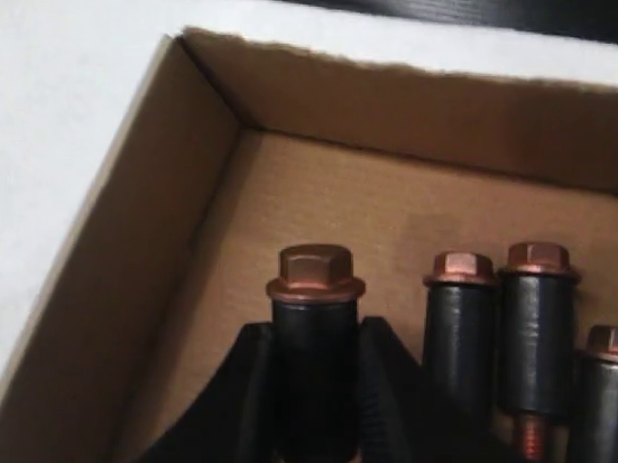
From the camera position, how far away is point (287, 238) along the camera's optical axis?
0.185 metres

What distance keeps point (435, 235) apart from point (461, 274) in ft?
0.104

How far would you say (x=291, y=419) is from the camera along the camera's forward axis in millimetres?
112

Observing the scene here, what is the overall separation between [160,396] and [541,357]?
113mm

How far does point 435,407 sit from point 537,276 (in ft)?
0.227

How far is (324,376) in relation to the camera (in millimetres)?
109

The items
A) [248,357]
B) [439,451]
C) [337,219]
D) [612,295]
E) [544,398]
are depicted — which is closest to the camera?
[439,451]

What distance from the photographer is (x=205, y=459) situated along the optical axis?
7.8cm

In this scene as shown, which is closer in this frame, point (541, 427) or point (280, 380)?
point (280, 380)

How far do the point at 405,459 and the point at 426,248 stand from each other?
9.8 centimetres

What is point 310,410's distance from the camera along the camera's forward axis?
11.0 cm

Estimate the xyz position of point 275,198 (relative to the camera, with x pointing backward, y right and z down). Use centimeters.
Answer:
(-19.1, -1.2, -1.1)

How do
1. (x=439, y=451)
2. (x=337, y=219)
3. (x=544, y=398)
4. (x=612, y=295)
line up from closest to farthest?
(x=439, y=451) → (x=544, y=398) → (x=612, y=295) → (x=337, y=219)

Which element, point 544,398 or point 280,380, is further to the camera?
point 544,398

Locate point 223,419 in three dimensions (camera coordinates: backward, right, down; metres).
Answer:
(-0.087, -0.013, 0.029)

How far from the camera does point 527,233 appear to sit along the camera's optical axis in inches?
6.64

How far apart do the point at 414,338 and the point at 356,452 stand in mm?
56

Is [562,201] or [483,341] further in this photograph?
[562,201]

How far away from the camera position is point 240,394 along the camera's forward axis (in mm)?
94

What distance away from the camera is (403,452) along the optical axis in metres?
0.083

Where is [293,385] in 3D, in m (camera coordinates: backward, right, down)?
(-0.110, -0.003, 0.031)

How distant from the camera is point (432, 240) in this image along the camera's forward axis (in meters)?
0.174
